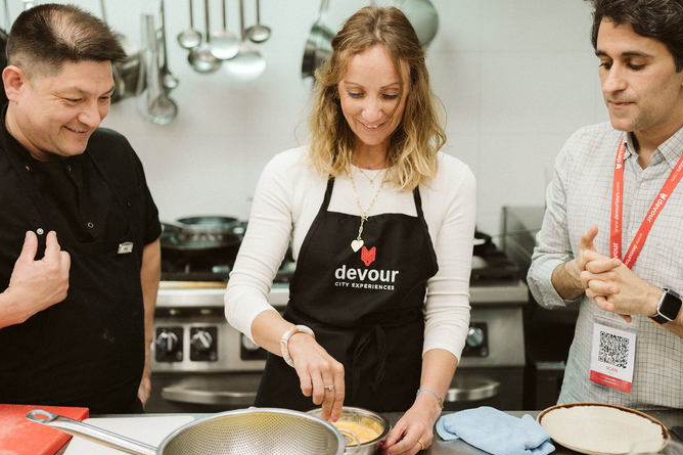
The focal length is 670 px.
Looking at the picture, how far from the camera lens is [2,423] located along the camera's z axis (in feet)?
4.32

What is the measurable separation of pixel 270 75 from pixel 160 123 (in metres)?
0.49

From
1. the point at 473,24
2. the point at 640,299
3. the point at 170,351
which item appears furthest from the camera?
the point at 473,24

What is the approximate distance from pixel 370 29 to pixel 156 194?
1631 mm

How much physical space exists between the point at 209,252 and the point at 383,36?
3.99ft

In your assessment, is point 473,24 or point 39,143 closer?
point 39,143

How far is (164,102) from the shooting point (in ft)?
8.94

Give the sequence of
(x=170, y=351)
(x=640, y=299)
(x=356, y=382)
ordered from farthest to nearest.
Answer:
(x=170, y=351)
(x=356, y=382)
(x=640, y=299)

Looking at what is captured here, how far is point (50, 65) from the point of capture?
141 centimetres

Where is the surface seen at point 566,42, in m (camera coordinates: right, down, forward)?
(0.93, -0.77, 2.76)

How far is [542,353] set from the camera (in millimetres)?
2378

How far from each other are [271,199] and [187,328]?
2.97 ft

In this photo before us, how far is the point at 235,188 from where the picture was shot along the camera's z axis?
2.84 metres

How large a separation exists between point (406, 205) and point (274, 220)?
31cm

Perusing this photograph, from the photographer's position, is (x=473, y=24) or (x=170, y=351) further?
(x=473, y=24)

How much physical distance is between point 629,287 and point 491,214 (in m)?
1.56

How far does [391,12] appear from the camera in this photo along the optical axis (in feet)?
4.94

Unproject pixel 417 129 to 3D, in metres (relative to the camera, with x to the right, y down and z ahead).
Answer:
(0.18, -0.23, 1.60)

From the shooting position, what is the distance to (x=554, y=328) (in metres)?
2.35

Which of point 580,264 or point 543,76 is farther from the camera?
point 543,76

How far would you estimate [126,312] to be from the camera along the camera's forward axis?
162 centimetres

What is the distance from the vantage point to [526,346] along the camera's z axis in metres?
2.43

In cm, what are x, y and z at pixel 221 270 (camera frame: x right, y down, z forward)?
(-42, 15, 238)
